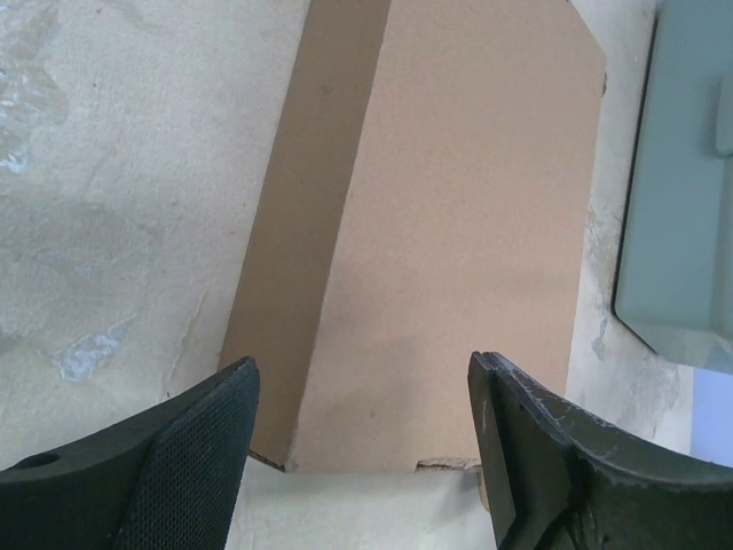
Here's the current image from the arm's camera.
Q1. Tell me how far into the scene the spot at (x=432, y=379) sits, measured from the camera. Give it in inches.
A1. approx. 7.7 inches

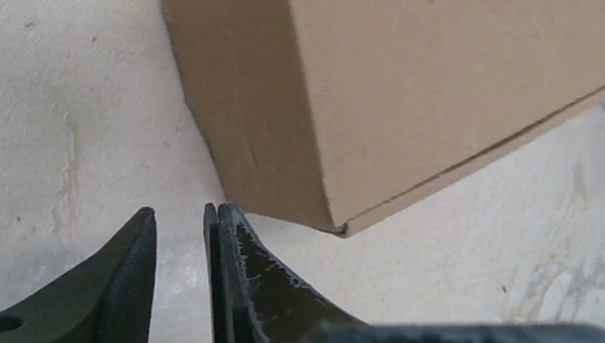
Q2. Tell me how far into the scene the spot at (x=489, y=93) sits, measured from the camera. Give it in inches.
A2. approx. 8.3 inches

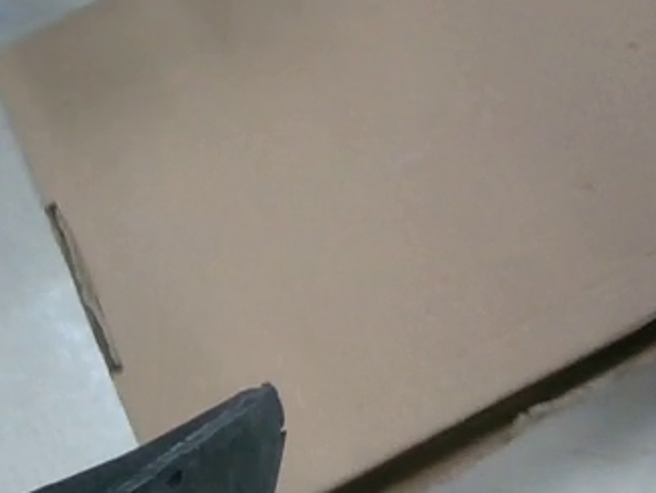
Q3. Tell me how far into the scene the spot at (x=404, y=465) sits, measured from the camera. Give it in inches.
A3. approx. 10.6 inches

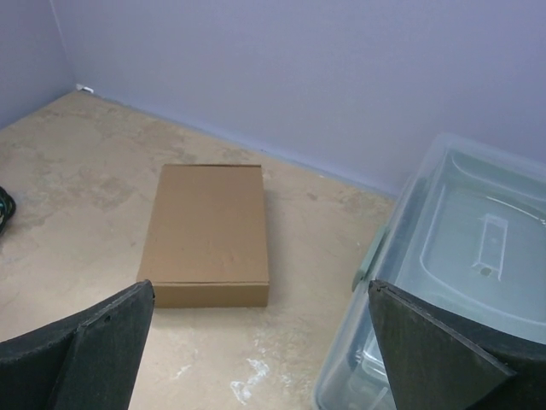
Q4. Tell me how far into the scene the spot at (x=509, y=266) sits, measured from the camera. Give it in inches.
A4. approx. 14.7 inches

